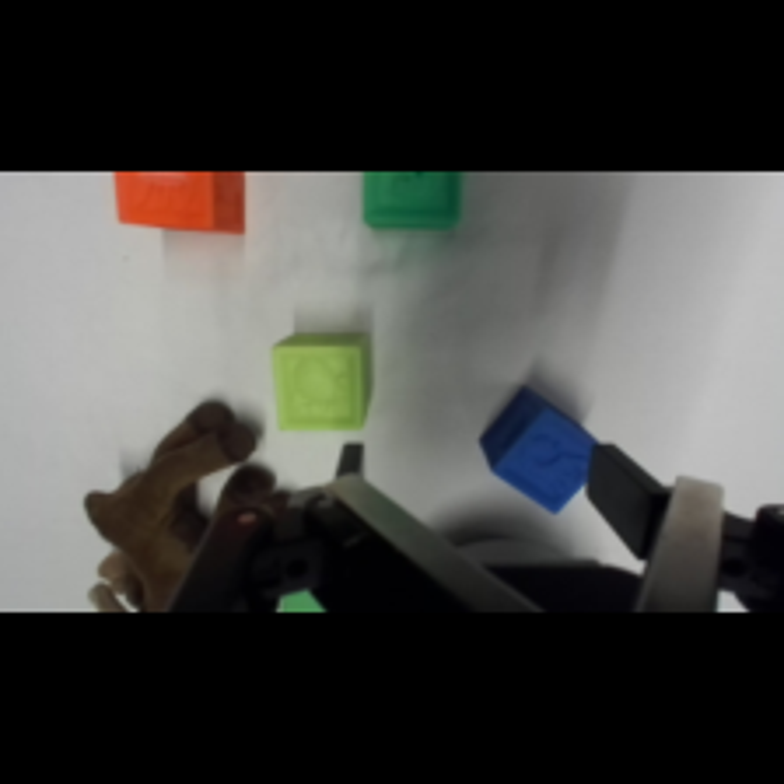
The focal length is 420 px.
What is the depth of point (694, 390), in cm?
31.3
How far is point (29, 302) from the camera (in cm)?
30.8
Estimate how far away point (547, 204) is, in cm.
28.3
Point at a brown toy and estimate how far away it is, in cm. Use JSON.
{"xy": [176, 509], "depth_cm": 31.6}
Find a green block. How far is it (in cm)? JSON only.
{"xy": [414, 197], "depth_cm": 23.9}
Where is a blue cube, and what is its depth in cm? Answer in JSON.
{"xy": [544, 449], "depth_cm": 27.2}
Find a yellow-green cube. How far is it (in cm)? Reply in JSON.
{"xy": [323, 379], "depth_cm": 26.8}
